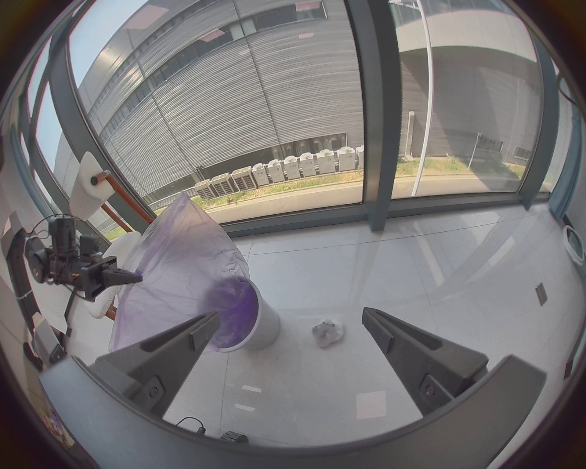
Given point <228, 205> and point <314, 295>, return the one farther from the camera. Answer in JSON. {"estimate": "point <228, 205>"}
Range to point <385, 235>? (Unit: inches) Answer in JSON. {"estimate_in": 27.4}
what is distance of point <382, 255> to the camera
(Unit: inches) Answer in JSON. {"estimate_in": 25.0}
